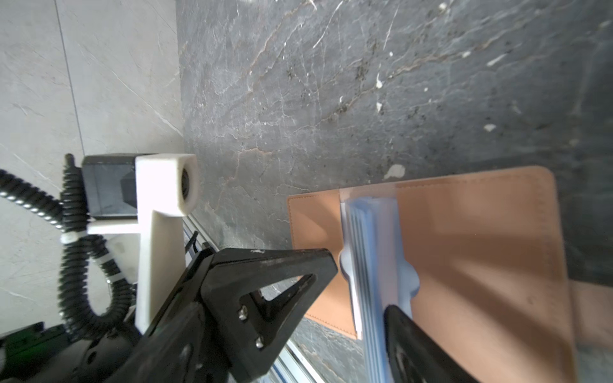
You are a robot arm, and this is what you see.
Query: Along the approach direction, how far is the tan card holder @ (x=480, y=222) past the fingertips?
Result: 2.0cm
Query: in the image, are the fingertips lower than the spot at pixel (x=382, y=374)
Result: no
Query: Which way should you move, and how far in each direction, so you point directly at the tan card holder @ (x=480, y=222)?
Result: 8.7cm to the right / 3.1cm up
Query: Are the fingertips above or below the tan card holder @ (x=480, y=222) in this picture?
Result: below
